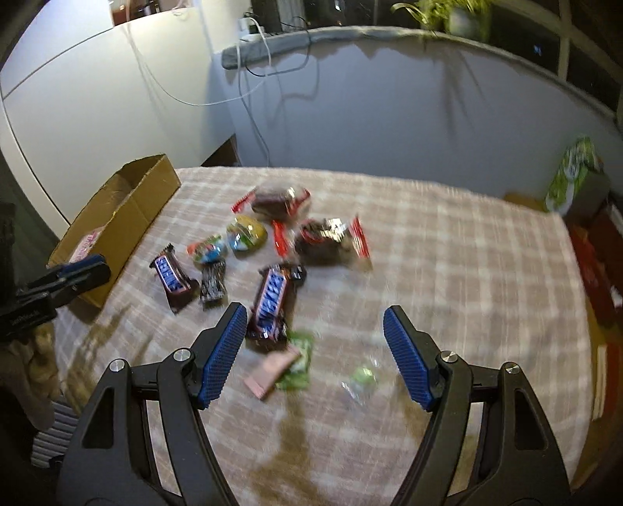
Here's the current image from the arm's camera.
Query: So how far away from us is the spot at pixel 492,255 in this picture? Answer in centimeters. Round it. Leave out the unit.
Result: 20
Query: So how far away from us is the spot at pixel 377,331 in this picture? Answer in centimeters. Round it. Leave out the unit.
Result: 18
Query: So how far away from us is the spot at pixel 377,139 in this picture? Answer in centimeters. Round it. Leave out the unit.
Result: 65
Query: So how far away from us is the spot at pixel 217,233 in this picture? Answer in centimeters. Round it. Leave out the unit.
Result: 27
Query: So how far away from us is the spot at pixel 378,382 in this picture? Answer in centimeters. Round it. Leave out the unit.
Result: 15
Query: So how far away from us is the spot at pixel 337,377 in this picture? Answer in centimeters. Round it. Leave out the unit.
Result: 16
